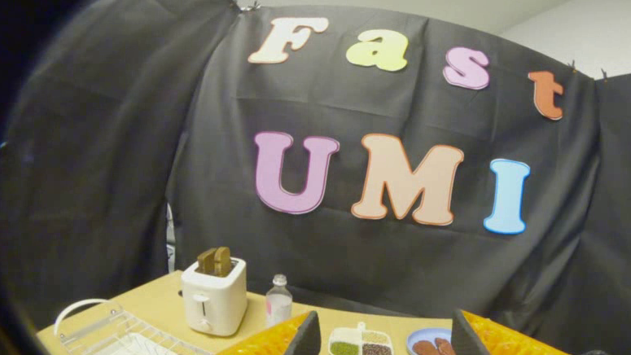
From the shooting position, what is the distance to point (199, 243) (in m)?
0.947

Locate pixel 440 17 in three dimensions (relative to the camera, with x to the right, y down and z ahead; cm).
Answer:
(82.1, -149.4, 156.3)

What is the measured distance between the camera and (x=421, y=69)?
0.876m

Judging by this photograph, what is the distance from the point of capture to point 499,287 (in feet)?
2.150

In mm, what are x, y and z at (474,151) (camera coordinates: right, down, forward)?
(532, -120, 795)

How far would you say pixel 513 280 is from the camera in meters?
0.658

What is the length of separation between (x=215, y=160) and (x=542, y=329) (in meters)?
1.495

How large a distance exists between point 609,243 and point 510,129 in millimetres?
639

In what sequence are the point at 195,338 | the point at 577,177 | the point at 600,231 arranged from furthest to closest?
the point at 577,177, the point at 600,231, the point at 195,338

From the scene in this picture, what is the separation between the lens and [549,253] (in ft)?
2.087

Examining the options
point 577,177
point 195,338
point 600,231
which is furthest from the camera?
point 577,177

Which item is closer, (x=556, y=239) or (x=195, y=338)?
(x=195, y=338)

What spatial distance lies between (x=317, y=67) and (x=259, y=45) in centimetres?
31.8

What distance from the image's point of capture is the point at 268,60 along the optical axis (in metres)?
0.985

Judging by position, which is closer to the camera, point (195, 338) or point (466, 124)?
point (195, 338)

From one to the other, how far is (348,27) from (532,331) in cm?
162.2

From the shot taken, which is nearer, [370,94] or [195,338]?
[195,338]

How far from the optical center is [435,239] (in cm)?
77.7

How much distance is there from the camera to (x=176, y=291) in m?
0.678

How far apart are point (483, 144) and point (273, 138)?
0.738 meters

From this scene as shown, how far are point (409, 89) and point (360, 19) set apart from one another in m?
0.465

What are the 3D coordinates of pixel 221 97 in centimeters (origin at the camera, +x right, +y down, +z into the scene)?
(-39.6, -36.8, 98.3)

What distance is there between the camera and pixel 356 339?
522 millimetres
